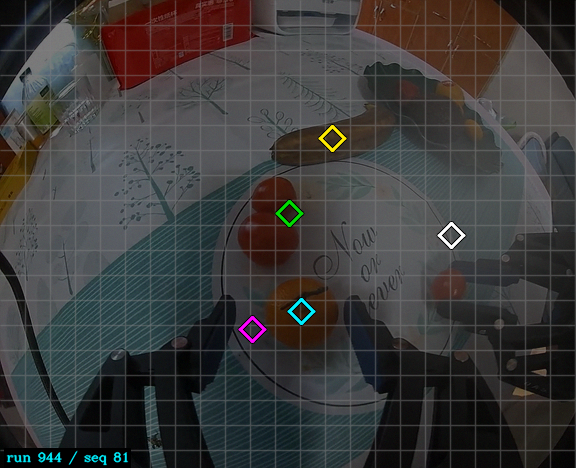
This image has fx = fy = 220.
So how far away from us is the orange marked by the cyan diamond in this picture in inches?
4.1
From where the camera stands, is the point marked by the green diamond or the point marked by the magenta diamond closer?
point marked by the magenta diamond
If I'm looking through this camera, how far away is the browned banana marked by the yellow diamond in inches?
6.0
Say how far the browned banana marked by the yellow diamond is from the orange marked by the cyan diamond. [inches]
5.0
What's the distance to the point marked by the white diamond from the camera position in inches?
6.4
